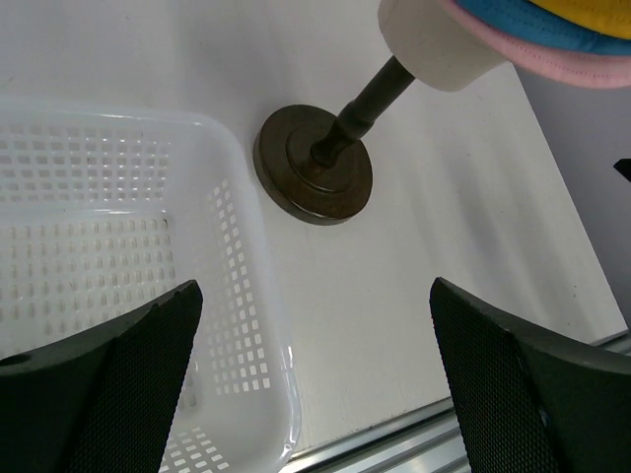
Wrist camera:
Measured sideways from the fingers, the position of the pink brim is 14.1 centimeters right.
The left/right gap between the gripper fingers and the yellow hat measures 13.5 centimeters right.
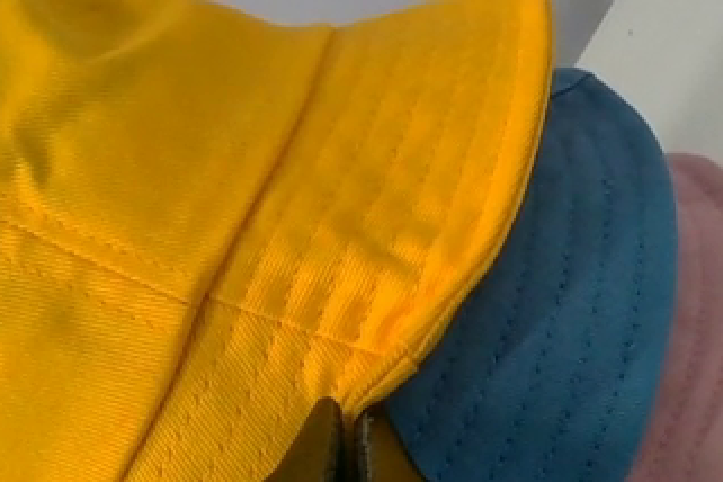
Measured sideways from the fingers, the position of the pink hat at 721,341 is 6.6 centimeters right.
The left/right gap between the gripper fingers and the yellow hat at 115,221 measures 4.2 centimeters left.
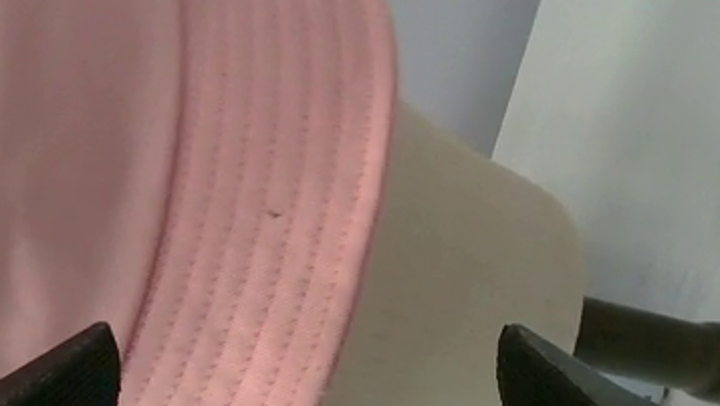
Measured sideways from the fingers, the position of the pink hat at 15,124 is 6.9 centimeters left.
